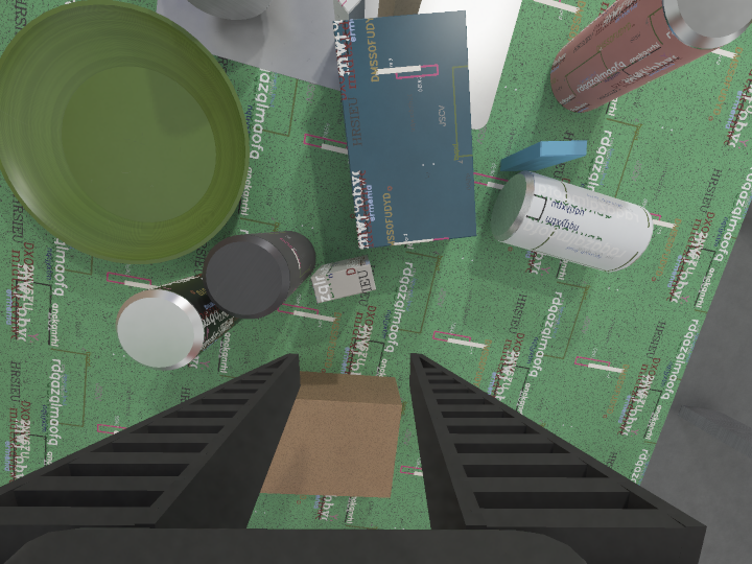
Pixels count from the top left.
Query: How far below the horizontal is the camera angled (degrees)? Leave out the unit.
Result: 79
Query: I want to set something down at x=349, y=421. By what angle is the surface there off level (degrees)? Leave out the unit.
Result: 0
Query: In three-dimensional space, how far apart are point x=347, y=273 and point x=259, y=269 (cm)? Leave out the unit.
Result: 7
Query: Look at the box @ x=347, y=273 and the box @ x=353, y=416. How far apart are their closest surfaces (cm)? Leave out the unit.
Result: 10
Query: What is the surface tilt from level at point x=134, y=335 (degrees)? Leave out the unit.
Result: 0
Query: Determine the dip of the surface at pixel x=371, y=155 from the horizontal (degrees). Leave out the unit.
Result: 0
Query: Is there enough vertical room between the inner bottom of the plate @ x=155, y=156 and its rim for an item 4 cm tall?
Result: no
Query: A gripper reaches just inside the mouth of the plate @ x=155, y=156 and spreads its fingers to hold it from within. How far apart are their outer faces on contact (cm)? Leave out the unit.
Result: 21
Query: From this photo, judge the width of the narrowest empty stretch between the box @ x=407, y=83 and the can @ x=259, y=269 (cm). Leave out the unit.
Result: 4
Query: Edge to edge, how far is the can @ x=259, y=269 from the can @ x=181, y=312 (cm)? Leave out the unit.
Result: 1
